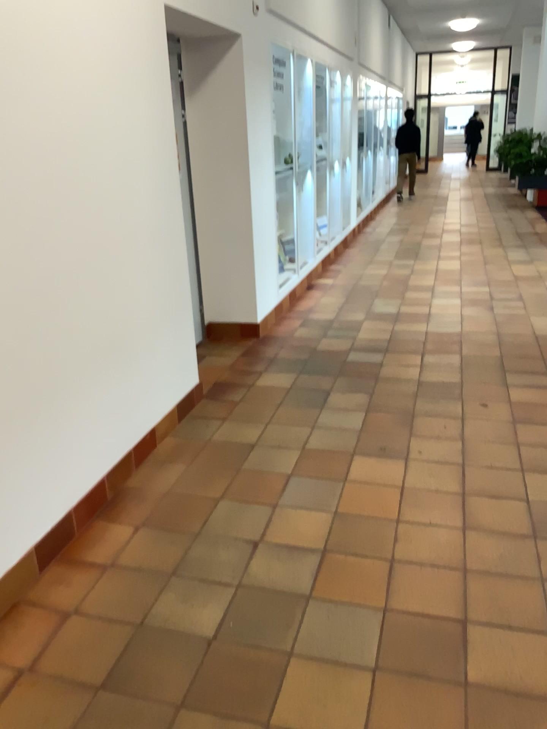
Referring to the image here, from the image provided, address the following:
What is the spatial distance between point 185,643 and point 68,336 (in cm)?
119

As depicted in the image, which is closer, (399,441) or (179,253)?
(399,441)

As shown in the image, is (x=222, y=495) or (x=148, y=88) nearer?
(x=222, y=495)

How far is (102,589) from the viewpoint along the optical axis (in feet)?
6.98

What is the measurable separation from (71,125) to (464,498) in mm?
2153

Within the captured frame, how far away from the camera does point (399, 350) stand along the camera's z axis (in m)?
4.28

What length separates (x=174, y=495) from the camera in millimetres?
2676

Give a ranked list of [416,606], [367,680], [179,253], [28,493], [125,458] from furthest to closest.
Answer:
[179,253], [125,458], [28,493], [416,606], [367,680]

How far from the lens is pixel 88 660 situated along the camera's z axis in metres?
1.84

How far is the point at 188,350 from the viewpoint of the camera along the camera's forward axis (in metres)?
3.57

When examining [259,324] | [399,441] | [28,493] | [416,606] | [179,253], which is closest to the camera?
[416,606]

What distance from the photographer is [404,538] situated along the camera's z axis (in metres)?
2.33

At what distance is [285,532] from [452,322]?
2.93 meters

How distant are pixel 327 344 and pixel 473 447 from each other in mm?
1707

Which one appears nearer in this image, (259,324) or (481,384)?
(481,384)

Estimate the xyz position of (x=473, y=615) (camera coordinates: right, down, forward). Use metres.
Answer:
(0.64, 0.83, 1.95)

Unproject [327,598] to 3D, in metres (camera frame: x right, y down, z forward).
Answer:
(0.19, 0.81, 2.05)

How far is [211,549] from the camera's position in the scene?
2.31m

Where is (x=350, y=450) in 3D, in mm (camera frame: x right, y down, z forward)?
(383, 459, 2990)

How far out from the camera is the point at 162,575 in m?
2.19

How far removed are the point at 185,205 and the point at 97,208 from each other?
1378 mm

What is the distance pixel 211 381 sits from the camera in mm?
3887

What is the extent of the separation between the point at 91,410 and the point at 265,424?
3.47 feet
